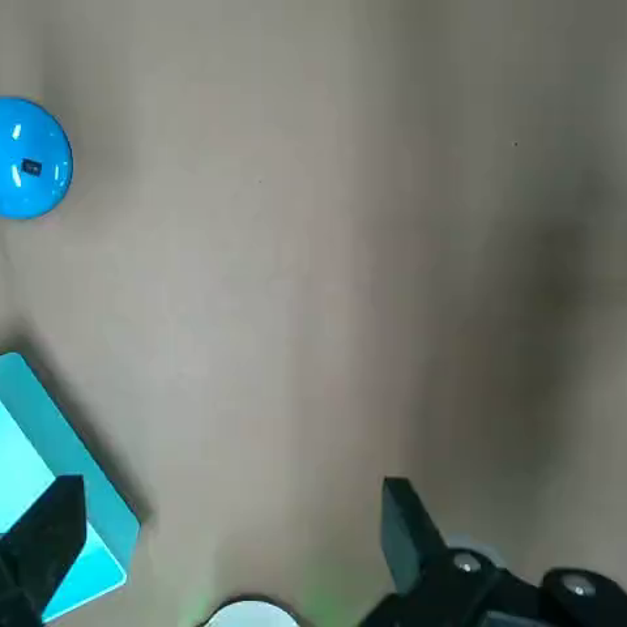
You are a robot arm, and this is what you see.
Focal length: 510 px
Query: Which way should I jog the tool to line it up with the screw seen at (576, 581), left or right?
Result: right
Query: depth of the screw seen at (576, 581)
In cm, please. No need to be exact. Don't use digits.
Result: nine centimetres
